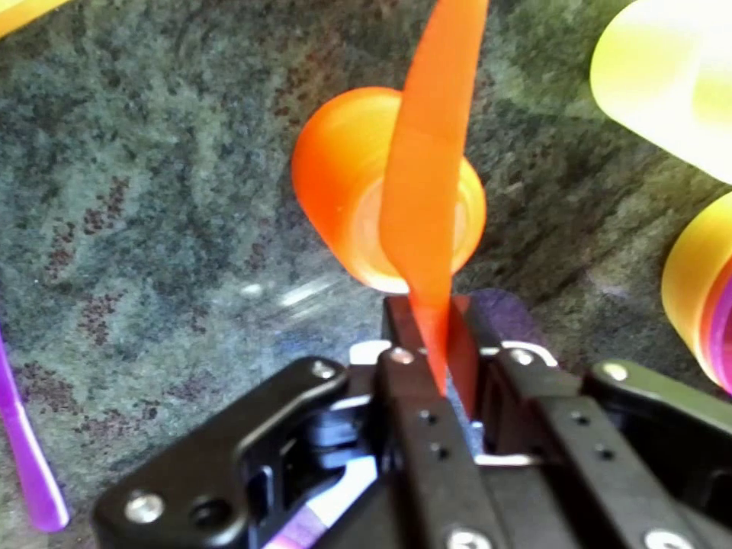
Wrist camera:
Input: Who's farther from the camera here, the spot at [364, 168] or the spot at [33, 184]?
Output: The spot at [33, 184].
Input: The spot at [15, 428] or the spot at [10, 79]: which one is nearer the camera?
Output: The spot at [10, 79].
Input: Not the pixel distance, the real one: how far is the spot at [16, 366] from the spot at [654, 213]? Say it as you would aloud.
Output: Thirty-five centimetres.
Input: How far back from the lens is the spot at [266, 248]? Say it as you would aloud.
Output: Twenty-eight centimetres.
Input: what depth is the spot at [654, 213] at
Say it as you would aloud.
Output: Thirty-two centimetres.
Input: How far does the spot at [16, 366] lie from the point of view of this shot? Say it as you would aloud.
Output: Twenty-nine centimetres.
